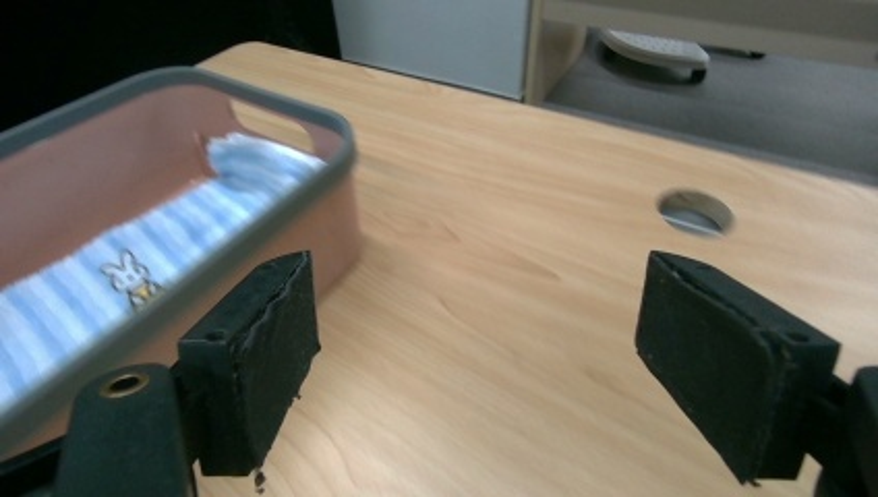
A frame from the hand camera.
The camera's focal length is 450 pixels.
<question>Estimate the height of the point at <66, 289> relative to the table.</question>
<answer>~1 inch.</answer>
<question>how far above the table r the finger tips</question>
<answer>~5 inches.</answer>
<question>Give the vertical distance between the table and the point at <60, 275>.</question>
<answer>~1 inch.</answer>
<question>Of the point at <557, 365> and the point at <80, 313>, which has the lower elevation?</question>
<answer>The point at <557, 365>.</answer>
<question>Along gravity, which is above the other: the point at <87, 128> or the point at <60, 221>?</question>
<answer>The point at <87, 128>.</answer>
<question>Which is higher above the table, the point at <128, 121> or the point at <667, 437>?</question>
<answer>The point at <128, 121>.</answer>
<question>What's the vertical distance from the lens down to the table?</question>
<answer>~9 inches.</answer>
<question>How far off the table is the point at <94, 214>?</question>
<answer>~1 inch.</answer>
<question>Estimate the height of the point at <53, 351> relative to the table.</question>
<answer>~1 inch.</answer>
